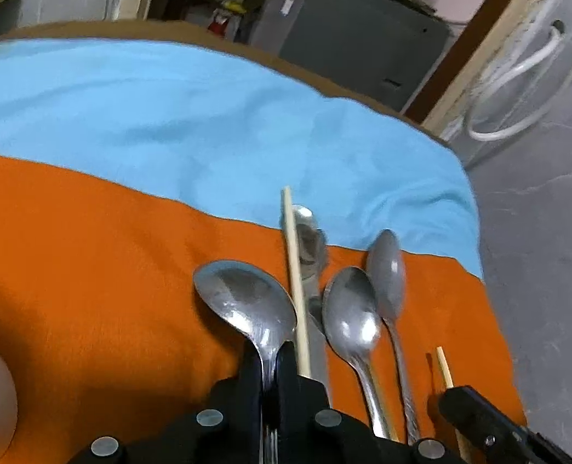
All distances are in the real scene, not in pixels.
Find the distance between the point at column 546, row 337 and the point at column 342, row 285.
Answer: 58.7 centimeters.
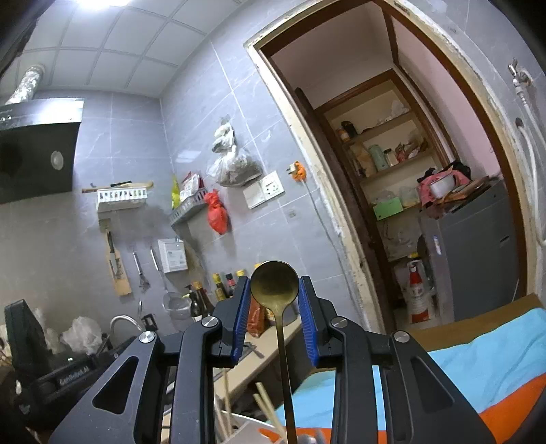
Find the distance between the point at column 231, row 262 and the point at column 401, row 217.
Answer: 149.5 centimeters.
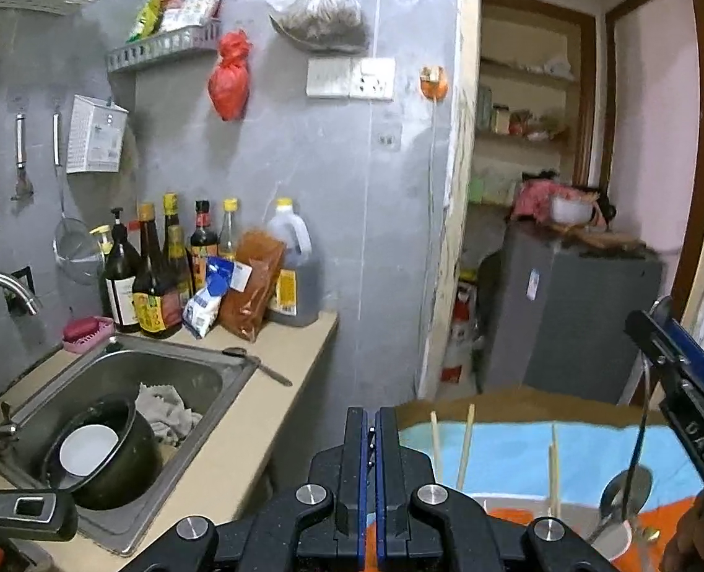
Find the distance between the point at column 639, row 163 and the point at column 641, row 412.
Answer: 130.0 centimeters.
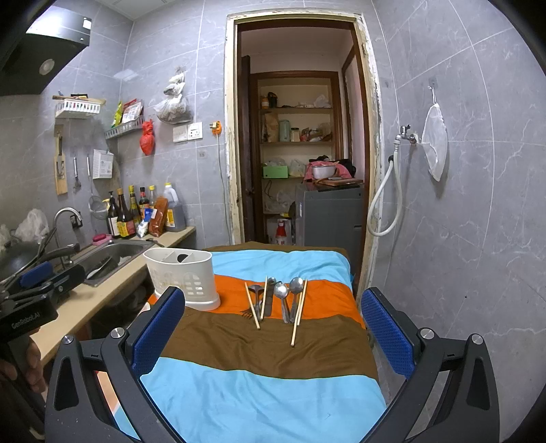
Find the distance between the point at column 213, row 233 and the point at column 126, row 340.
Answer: 105.9 centimeters.
